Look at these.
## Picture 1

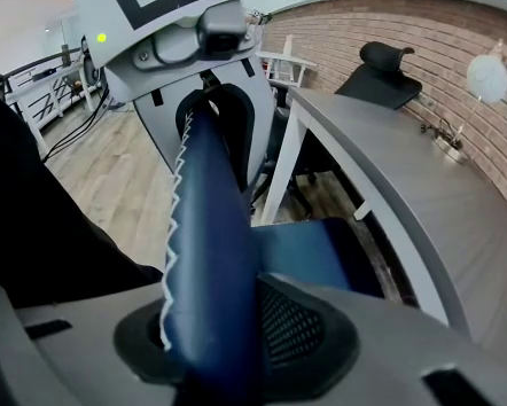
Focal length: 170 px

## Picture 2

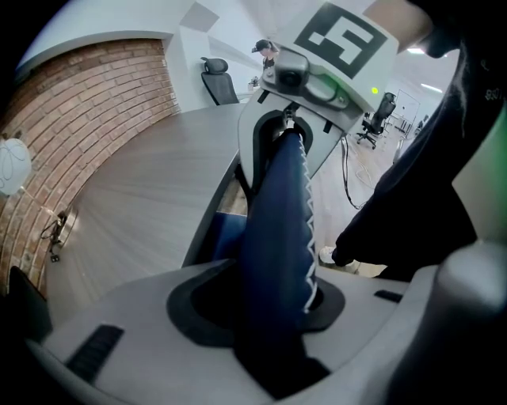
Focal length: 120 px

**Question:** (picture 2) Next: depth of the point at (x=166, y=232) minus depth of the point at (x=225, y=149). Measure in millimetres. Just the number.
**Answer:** -102

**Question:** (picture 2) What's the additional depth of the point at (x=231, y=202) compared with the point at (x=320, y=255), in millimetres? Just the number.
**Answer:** 312

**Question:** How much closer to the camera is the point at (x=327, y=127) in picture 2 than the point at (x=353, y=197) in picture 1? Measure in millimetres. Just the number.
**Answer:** 1111

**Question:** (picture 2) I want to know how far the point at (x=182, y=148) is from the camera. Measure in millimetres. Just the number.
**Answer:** 247

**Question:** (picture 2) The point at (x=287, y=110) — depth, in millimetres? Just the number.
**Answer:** 103

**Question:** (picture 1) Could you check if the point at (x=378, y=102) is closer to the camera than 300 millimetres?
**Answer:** Nope

